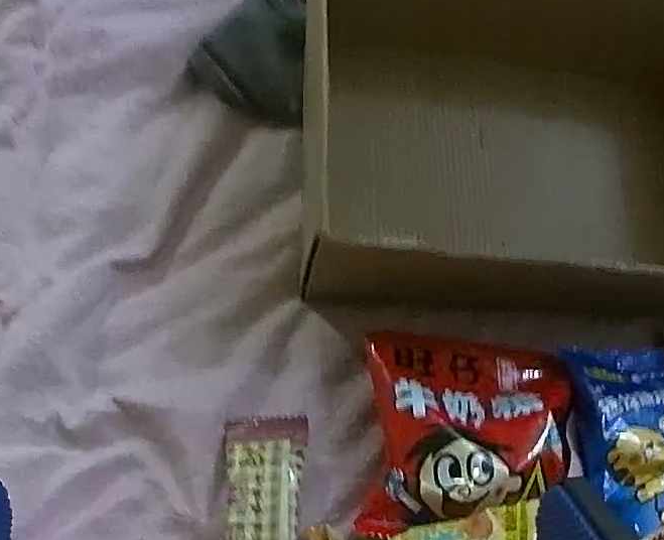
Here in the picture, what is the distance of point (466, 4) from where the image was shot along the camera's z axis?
34.6 cm

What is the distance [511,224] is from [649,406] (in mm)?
139

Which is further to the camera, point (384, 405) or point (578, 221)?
point (578, 221)

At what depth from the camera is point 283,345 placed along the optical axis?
0.300 metres

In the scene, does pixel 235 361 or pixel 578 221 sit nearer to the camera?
pixel 235 361

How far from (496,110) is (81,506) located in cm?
33.2

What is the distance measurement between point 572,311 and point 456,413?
0.116 m

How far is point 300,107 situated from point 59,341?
214 mm

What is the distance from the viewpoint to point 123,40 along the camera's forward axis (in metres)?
0.424

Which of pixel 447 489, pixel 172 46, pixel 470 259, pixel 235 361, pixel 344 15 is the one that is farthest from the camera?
pixel 172 46

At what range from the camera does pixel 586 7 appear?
0.339 metres

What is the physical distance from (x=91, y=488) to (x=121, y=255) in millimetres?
128

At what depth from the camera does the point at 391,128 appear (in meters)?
0.371

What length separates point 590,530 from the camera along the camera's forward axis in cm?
9.0

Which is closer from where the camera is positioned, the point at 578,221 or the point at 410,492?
the point at 410,492

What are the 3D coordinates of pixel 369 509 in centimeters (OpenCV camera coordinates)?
(1.6, 9.4, 23.1)

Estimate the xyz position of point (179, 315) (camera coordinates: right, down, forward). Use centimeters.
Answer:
(-7.5, 2.3, 30.2)

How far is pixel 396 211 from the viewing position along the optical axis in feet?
1.153

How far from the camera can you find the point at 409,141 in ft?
1.211

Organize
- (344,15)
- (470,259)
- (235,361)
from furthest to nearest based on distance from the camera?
(344,15) > (235,361) > (470,259)

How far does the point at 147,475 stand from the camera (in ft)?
0.825

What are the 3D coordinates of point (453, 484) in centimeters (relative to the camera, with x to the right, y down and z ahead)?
(4.8, 8.2, 22.7)

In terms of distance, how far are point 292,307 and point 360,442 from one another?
8.0 centimetres
